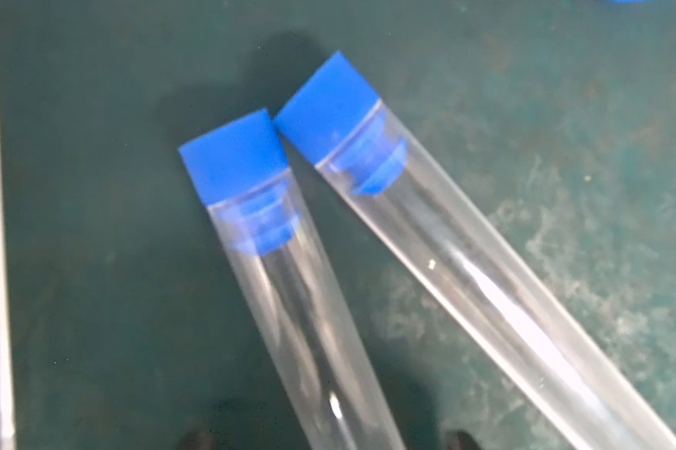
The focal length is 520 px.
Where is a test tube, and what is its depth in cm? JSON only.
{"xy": [232, 159], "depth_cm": 8.5}
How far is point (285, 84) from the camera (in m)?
0.090
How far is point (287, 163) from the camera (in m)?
0.088
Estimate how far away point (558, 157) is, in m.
0.095
